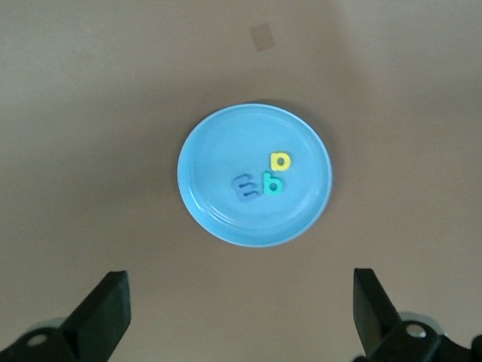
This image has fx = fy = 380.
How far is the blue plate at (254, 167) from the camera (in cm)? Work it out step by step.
Actual size ≈ 19.7 cm
Edges: (178, 175), (331, 175)
Apparent size = 331 - 178 = 153 px
Distance = focal length × actual size / apparent size = 380 × 19.7 / 153 = 48.9 cm
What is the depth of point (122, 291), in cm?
14.5
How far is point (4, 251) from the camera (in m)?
0.556
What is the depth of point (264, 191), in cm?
50.8
